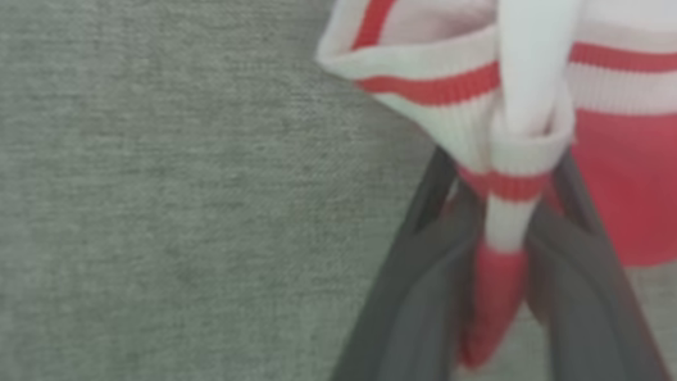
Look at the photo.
**which is deeper the surface at 222,272 or the surface at 628,338**
the surface at 222,272

**Estimate the camera's range to the surface at 164,155.**
13.4 centimetres

**If you stretched a string from the surface at 68,249 straight to the surface at 628,338, how long would it be?**
10.7 centimetres

**Measured from the camera, is the surface at 449,240 farther than the surface at 68,249? (Y/N)**
N

